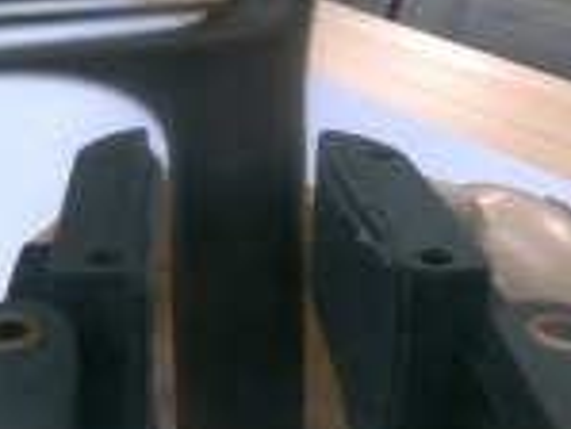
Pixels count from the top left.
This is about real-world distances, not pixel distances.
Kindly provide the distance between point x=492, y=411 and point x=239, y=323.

0.028 m

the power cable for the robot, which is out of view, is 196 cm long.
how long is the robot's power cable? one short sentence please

the robot's power cable is 196 cm long.

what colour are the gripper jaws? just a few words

dark grey, almost black

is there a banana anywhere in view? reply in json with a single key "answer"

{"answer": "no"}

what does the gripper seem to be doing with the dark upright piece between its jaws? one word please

grasping

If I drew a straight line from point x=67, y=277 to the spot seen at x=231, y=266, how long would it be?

0.021 m

